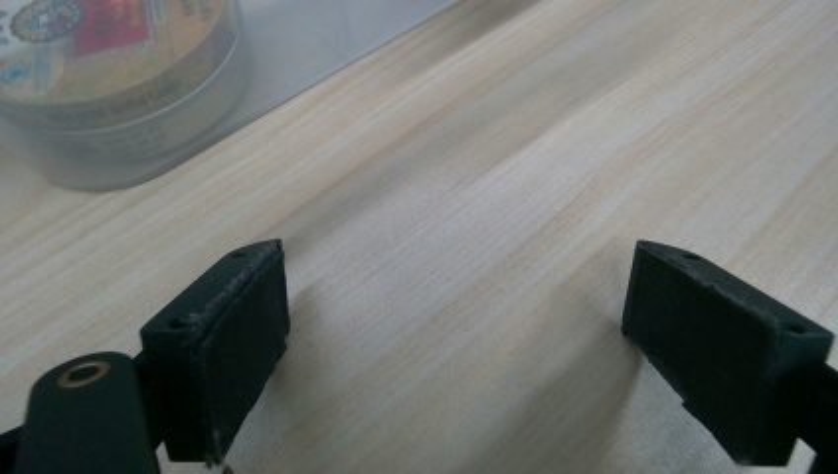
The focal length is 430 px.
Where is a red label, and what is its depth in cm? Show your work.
Position in the image: (111, 28)
Endpoints: (78, 28), (147, 28)
Size in the image = 147 - 78 = 69 px
Physical size: about 1.8 cm
Distance from the camera = focal length * physical size / size in the image = 430 * 1.8 / 69 = 11.2 cm
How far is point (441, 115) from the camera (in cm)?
13.4
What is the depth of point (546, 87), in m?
0.139
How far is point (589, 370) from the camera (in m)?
0.101
